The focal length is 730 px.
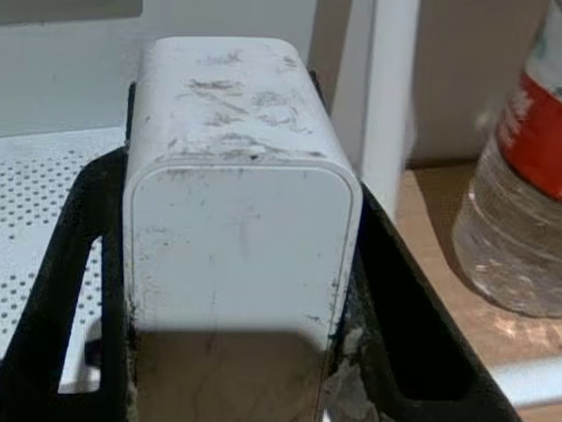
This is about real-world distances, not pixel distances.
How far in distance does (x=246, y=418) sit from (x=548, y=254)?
196mm

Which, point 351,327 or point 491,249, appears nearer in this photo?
point 351,327

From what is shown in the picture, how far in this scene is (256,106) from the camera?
0.341 feet

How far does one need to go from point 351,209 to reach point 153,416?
0.142 feet

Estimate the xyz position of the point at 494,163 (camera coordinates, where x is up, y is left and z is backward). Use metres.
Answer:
(0.017, -0.075, -0.278)

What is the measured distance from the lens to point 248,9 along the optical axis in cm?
28.6

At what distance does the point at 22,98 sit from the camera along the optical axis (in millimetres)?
285

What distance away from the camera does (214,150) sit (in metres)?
0.092

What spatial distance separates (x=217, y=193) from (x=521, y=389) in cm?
21.5

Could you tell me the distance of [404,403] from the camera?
83 millimetres

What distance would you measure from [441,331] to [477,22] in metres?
0.259

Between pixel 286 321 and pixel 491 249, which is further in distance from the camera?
pixel 491 249

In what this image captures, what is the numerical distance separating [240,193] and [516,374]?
0.214 metres

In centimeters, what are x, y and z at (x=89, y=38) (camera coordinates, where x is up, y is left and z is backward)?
(6.8, 7.5, -27.4)

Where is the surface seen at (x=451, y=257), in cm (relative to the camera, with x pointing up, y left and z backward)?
(-2.0, -7.2, -33.0)

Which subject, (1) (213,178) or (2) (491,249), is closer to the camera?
(1) (213,178)

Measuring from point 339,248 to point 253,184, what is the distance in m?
0.016

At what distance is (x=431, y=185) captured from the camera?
36.7 centimetres

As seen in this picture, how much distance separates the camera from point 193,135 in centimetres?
9.5

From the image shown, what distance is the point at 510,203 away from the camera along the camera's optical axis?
27.5 centimetres

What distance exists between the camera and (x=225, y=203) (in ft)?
0.304
